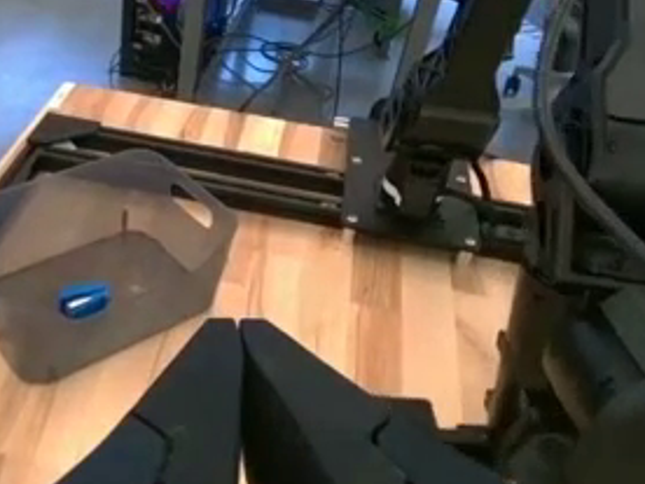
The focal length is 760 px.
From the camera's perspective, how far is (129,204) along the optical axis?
66.4cm

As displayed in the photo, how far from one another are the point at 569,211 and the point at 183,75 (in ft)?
5.942

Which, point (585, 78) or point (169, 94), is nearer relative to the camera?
point (585, 78)

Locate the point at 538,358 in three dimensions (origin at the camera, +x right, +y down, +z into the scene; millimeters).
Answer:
(98, 54, 383)

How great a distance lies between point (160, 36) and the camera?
2487 millimetres

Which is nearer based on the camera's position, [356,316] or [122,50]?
[356,316]

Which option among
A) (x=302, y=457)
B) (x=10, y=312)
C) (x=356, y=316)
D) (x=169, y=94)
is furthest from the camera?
(x=169, y=94)

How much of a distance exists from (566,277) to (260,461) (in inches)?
10.46

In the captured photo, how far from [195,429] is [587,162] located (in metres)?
0.295

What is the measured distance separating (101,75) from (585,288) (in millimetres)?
2528

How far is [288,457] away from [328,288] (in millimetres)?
587

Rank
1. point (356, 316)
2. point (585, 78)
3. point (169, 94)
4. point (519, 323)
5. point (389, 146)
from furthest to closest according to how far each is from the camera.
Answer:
point (169, 94) > point (389, 146) > point (356, 316) > point (519, 323) > point (585, 78)

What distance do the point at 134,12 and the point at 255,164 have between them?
1935mm

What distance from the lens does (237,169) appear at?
765 mm

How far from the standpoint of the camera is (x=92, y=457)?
64 mm

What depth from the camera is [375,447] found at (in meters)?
0.071

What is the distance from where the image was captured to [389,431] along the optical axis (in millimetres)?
75

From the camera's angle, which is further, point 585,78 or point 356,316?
point 356,316

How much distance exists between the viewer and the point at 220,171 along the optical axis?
75.9cm

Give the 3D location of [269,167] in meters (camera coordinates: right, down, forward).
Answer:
(-0.056, -0.076, 0.771)

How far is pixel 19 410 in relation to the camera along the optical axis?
49.8cm

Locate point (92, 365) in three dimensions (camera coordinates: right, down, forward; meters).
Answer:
(-0.171, 0.092, 0.543)

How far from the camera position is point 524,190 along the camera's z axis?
0.843 m
